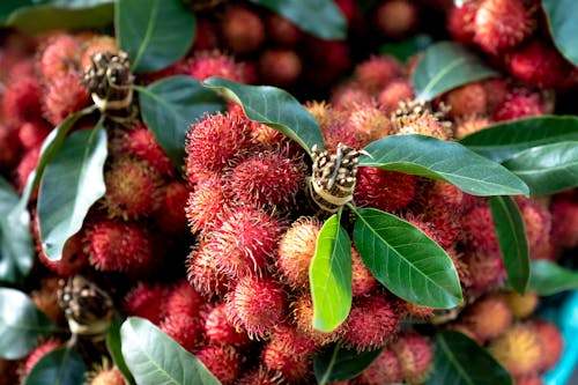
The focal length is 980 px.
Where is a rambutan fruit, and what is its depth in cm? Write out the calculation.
Location: (384, 189)
Endpoints: (355, 186), (415, 191)
Size in pixels = √((415 - 355)² + (191 - 186)²) = 60 px
True size ≈ 4.6 cm
Depth = focal length × true size / size in pixels = 980 × 4.6 / 60 = 75.1 cm
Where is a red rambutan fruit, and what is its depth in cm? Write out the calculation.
Location: (370, 324)
Endpoints: (352, 347), (388, 302)
Size in pixels = √((388 - 352)² + (347 - 302)²) = 58 px
True size ≈ 4.3 cm
Depth = focal length × true size / size in pixels = 980 × 4.3 / 58 = 72.7 cm
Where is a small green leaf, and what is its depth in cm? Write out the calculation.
Location: (443, 164)
Endpoints: (365, 147), (527, 186)
Size in pixels = √((527 - 365)² + (186 - 147)²) = 167 px
True size ≈ 12.3 cm
Depth = focal length × true size / size in pixels = 980 × 12.3 / 167 = 72.2 cm
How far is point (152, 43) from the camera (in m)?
0.916
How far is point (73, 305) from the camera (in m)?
0.865
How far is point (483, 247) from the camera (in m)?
0.858
